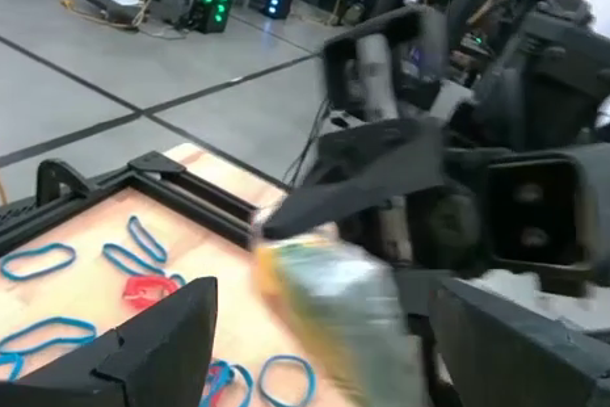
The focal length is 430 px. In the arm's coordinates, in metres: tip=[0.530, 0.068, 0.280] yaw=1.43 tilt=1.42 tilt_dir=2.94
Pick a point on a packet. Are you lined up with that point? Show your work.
Packet: at (341, 309)
Going straight down, the gripper lands at: (321, 296)
Offset right in the picture ~ 0.007 m
Offset up in the picture ~ 0.000 m
Picture right, in the arm's axes = (cos(yaw), sin(yaw)) = (cos(1.43), sin(1.43)) = (0.140, 0.990)
Picture up, in the arm's axes = (-sin(yaw), cos(yaw)) = (-0.990, 0.140)
Move = offset right * picture right + offset up * picture up = 0.007 * (0.140, 0.990) + 0.000 * (-0.990, 0.140) = (0.001, 0.007) m
Goal = tip + move = (0.530, 0.068) + (0.001, 0.007) = (0.531, 0.075) m
Length of the move = sqrt(0.001**2 + 0.007**2) = 0.007 m
Lined up (within 0.02 m)? 0.007 < 0.02, so yes
